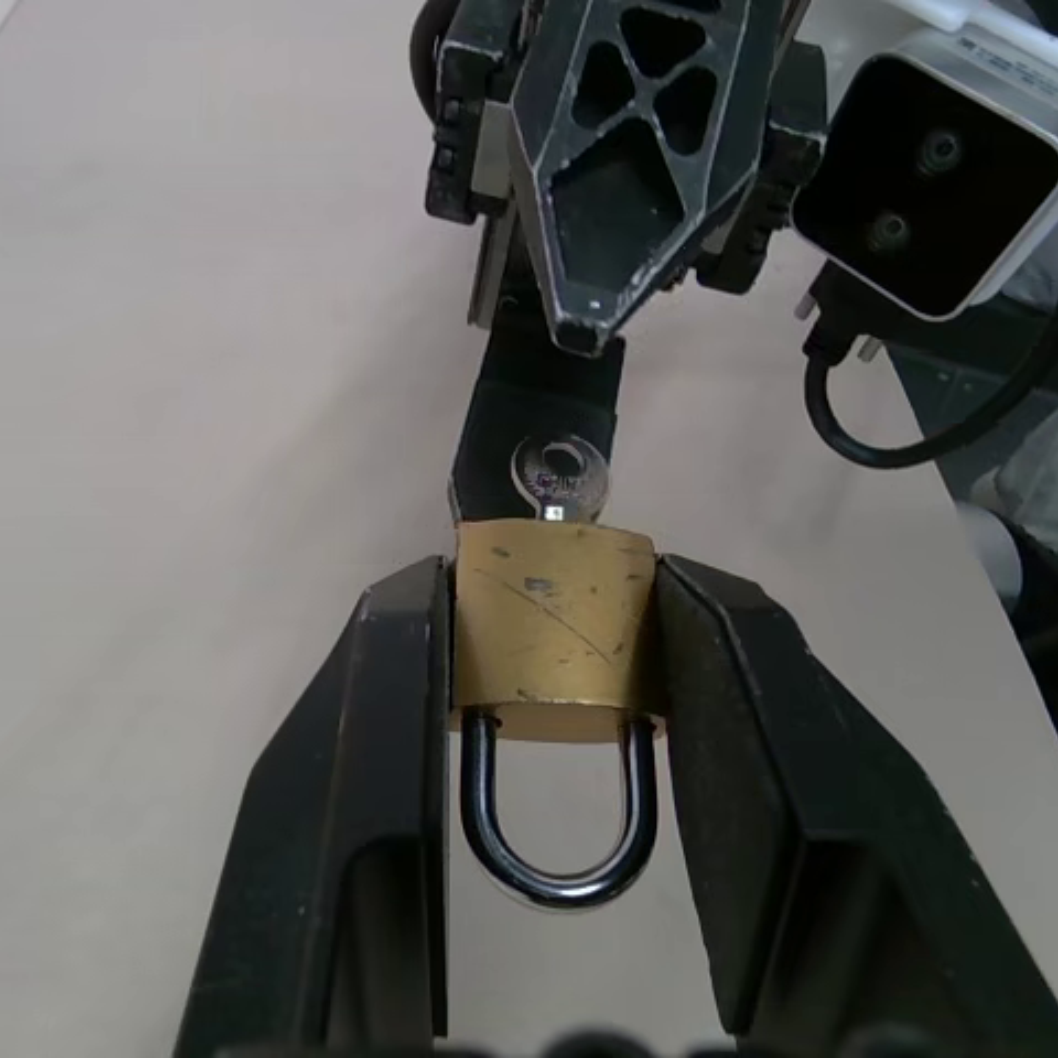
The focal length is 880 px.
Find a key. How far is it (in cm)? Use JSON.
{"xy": [556, 472], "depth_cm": 11.6}
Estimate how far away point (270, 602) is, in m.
0.229
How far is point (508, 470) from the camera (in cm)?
11.1
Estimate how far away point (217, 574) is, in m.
0.233
